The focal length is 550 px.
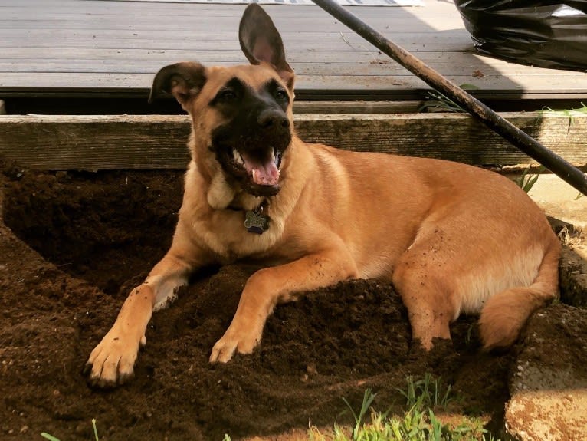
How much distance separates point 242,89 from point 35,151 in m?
1.63

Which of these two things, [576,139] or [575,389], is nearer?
[575,389]

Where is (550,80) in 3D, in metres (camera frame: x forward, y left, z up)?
(4.54, -2.11, 1.15)

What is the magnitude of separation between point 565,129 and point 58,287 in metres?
3.44

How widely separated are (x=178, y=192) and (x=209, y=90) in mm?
1034

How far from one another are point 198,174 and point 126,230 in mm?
908

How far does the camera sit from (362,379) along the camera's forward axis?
2.16m

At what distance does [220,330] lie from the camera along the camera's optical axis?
2.42 meters

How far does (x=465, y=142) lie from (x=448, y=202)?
3.20 ft

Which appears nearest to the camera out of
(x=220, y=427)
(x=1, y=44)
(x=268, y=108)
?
(x=220, y=427)

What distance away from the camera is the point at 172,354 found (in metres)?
2.24

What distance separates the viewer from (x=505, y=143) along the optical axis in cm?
387

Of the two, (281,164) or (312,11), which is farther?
(312,11)

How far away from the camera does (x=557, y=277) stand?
2.74 metres

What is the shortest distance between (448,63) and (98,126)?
3091 mm

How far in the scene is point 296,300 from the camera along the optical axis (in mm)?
2613

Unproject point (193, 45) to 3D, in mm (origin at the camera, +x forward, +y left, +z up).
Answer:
(5051, 913, 1595)

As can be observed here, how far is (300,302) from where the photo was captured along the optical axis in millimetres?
2592

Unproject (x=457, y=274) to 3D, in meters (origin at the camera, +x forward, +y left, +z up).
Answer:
(2.69, -0.80, -0.26)

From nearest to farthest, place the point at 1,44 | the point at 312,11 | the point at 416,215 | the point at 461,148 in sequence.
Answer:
the point at 416,215
the point at 461,148
the point at 1,44
the point at 312,11

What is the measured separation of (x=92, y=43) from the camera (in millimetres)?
4887

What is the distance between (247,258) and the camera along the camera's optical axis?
287 cm

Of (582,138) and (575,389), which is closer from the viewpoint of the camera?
(575,389)
